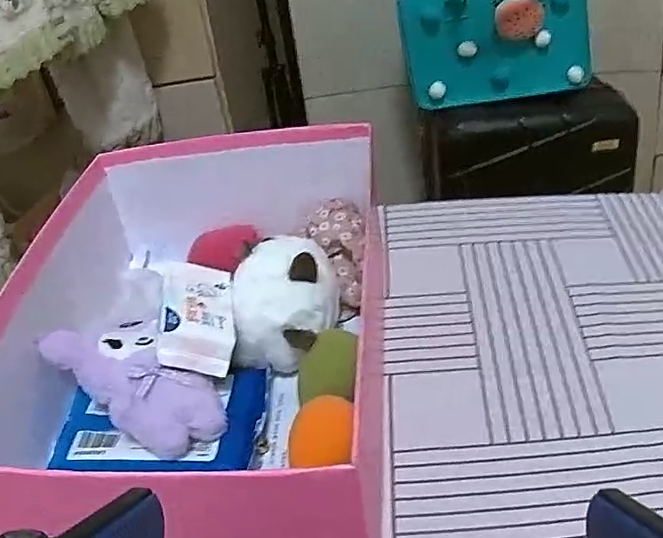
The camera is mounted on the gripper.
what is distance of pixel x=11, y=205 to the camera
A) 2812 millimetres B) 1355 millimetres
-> B
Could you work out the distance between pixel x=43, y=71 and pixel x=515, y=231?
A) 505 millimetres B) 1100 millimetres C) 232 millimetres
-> B
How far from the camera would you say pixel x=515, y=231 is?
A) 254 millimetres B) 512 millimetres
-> B
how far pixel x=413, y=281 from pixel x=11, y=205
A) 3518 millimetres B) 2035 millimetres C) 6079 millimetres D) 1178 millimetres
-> D
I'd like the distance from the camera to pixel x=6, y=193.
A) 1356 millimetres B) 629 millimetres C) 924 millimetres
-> A
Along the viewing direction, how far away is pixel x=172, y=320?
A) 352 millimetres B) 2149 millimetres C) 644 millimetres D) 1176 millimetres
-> A
